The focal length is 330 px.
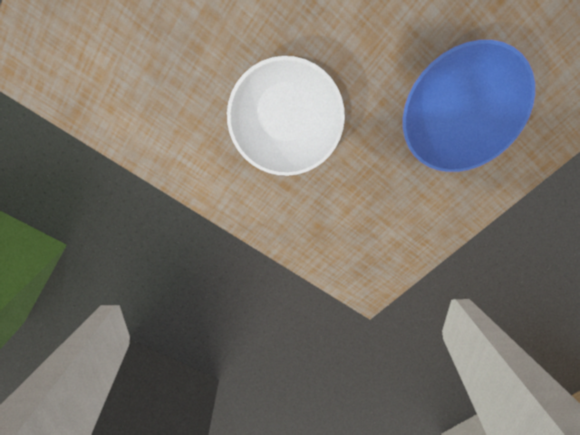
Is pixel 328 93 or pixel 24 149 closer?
pixel 328 93

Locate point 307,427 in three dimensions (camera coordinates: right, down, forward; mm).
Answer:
(117, 1392, 2217)

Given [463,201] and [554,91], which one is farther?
[463,201]

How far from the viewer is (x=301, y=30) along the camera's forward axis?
0.318 m

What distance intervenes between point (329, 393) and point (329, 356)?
1.122 ft

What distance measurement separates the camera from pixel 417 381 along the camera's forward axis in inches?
78.03

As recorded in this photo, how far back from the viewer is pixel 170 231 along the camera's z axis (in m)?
1.457

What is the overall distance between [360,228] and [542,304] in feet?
5.818

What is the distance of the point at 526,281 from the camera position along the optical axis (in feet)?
5.277

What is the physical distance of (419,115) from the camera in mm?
352

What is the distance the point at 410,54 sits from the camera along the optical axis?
32.9cm

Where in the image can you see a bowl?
(285, 115)

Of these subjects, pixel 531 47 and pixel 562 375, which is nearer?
pixel 531 47

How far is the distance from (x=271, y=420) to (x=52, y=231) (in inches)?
67.39

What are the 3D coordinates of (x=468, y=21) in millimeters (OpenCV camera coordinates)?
(168, -185, 315)

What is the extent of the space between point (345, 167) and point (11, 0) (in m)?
0.357

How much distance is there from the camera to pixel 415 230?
0.430 m

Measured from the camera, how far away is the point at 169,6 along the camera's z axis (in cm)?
30.8
